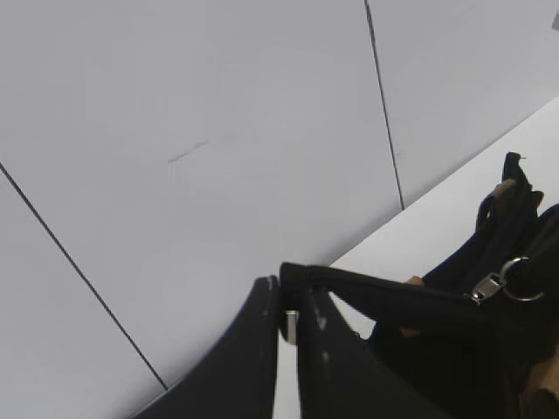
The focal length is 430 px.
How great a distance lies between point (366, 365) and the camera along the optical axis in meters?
0.077

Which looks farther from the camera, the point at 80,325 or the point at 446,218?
the point at 446,218

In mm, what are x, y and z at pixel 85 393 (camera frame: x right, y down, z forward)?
(-199, 203, 443)

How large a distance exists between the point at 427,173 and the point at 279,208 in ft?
0.846

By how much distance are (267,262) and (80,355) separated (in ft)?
0.721

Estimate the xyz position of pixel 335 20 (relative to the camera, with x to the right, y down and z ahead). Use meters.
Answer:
(0.061, -0.190, 0.470)

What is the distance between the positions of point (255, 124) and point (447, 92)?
306mm

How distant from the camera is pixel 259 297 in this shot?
102 millimetres

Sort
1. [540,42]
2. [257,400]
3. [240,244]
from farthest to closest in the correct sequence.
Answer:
[540,42] → [240,244] → [257,400]

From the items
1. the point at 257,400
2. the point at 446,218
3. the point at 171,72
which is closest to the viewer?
the point at 257,400

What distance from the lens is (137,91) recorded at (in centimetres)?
38.3

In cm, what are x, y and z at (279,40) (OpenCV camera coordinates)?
(-0.1, -15.8, 44.2)

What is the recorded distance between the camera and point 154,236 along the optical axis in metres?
0.434

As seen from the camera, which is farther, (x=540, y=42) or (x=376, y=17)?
(x=540, y=42)

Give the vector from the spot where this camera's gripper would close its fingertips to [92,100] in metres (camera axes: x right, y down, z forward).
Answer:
(-0.161, -0.115, 0.246)

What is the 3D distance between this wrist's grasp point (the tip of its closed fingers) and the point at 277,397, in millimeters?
360

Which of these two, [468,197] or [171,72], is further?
[468,197]

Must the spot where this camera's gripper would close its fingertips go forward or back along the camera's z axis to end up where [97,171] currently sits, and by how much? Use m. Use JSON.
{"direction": "forward", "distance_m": 0.266}

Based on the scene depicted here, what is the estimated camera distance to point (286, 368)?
46.2 cm

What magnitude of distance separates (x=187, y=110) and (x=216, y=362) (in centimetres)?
36.2

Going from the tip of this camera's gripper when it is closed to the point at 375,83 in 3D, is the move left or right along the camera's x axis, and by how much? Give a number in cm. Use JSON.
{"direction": "right", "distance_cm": 11.4}

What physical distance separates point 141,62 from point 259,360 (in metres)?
0.353

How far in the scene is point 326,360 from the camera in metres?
0.078

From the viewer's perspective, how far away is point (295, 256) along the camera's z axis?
0.549 meters

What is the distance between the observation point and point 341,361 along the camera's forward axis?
0.254 ft

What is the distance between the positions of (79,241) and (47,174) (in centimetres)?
6.9

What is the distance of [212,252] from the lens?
479 millimetres
